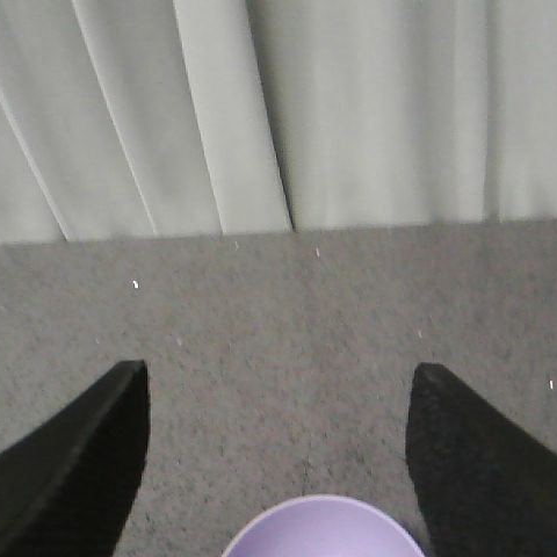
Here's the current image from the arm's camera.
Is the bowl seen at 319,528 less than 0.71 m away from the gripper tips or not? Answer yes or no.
yes
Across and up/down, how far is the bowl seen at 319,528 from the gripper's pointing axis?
right: 0.026 m; down: 0.230 m
